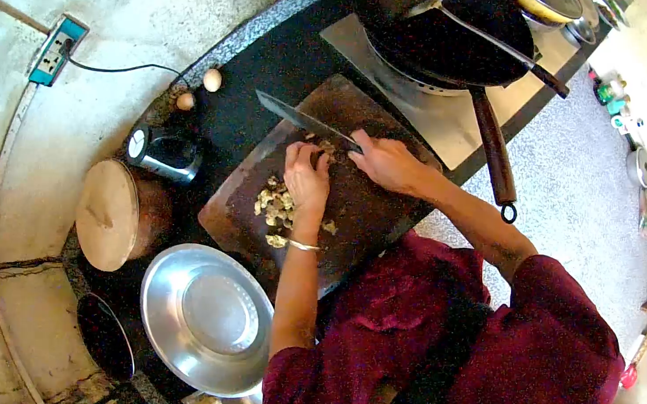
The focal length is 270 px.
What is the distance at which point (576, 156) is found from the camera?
1.175m

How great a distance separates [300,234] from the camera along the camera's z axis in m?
0.426

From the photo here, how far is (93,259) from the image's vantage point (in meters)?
0.452

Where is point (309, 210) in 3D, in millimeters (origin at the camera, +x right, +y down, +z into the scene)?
(-22, 14, 431)

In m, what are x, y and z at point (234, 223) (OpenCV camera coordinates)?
(-0.181, 0.042, 0.529)

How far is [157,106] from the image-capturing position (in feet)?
1.739

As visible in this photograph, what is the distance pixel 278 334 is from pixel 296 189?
228mm

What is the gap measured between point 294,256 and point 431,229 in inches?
43.20

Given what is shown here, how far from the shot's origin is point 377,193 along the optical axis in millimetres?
490

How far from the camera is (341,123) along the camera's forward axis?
50.3 centimetres

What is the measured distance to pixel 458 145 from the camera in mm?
658

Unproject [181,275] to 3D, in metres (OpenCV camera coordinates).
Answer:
(-0.312, 0.156, 0.516)

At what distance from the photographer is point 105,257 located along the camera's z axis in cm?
45.5

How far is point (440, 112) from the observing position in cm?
65.2
